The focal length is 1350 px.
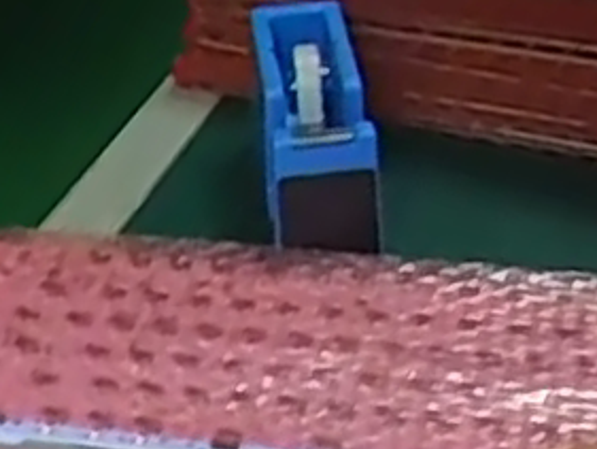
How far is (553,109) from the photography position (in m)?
0.68

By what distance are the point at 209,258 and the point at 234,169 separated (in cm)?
13.1

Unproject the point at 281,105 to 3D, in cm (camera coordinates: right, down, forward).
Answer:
(-0.8, -5.3, 60.5)

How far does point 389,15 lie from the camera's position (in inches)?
27.30

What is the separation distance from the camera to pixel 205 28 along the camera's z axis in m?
0.75

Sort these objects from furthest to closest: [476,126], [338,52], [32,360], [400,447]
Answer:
1. [476,126]
2. [338,52]
3. [32,360]
4. [400,447]

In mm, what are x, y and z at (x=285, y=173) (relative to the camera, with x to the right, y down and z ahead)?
(-5, -22, 572)

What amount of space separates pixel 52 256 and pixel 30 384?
0.09 m

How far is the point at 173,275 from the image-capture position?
585mm

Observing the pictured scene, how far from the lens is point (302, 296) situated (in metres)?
0.57

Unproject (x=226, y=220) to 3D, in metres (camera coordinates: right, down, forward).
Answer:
(-0.038, -0.002, 0.711)

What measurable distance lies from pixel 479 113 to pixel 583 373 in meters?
0.21

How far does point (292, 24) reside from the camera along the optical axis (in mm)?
649

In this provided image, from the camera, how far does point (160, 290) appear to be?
580mm

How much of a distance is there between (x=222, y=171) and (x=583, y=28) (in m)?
0.20

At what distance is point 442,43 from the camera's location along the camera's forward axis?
27.12 inches

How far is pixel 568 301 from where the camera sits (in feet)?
1.81

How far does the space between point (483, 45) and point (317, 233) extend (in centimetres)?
15.0

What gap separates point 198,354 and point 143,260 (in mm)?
71

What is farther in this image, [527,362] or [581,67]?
[581,67]

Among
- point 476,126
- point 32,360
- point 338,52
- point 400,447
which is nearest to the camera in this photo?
point 400,447

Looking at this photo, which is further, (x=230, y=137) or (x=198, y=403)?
(x=230, y=137)

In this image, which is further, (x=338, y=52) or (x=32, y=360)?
(x=338, y=52)
